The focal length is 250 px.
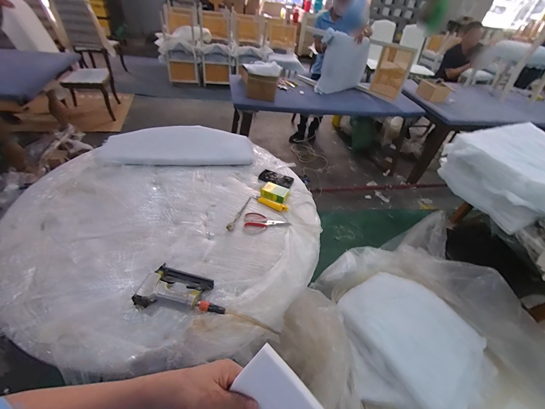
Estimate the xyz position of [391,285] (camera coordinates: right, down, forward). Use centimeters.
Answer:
(64.6, 43.8, 136.6)

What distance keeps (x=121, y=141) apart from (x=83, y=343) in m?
0.940

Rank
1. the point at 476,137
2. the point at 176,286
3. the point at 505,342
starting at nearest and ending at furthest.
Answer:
the point at 176,286 < the point at 505,342 < the point at 476,137

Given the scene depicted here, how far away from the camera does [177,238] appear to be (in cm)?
90.6

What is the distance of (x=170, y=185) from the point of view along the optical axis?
3.643 ft

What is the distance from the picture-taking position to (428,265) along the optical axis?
1.429m

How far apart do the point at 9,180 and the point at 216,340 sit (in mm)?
2248

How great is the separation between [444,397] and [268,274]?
2.932ft

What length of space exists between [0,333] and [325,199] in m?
2.104

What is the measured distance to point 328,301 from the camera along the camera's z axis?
1.091 meters

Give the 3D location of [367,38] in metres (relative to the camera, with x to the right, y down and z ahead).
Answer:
(0.844, -1.473, 2.233)

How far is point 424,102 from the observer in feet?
7.833

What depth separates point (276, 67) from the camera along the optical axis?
76.38 inches

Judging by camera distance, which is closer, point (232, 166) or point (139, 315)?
point (139, 315)

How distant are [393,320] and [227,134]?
4.308ft

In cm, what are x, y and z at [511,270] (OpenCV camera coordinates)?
(162.6, 44.9, 170.9)

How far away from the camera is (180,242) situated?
35.18 inches

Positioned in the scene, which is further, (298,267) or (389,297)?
(389,297)

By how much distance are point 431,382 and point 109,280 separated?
4.170ft

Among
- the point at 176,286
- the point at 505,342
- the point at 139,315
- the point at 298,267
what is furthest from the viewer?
the point at 505,342

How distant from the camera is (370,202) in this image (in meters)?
2.403

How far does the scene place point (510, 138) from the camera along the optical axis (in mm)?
1332

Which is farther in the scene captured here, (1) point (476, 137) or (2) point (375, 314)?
(1) point (476, 137)
